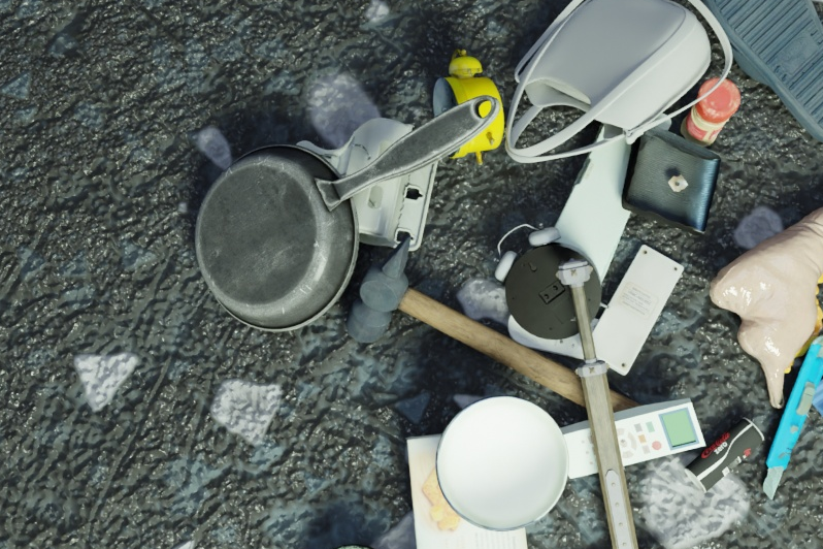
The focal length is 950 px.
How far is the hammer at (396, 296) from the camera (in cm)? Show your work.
Edges: (392, 252), (581, 404)
True size across the line of sight ≈ 23.9 cm
Apparent size = √((581 − 392)² + (404 − 252)²) = 243 px
Distance from the camera = focal length × true size / apparent size = 950 × 23.9 / 243 = 93.4 cm
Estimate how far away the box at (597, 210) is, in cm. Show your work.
Edges: (622, 141), (577, 251)
True size across the line of sight ≈ 12.5 cm
Apparent size = √((622 − 577)² + (251 − 141)²) = 119 px
Distance from the camera = focal length × true size / apparent size = 950 × 12.5 / 119 = 99.8 cm
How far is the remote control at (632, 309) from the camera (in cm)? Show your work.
Edges: (664, 254), (604, 361)
True size across the line of sight ≈ 12.5 cm
Apparent size = √((664 − 604)² + (361 − 254)²) = 123 px
Distance from the camera = focal length × true size / apparent size = 950 × 12.5 / 123 = 96.5 cm
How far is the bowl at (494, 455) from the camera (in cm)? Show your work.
Edges: (501, 396), (501, 531)
True size across the line of sight ≈ 12.2 cm
Apparent size = 531 − 396 = 135 px
Distance from the camera = focal length × true size / apparent size = 950 × 12.2 / 135 = 85.9 cm
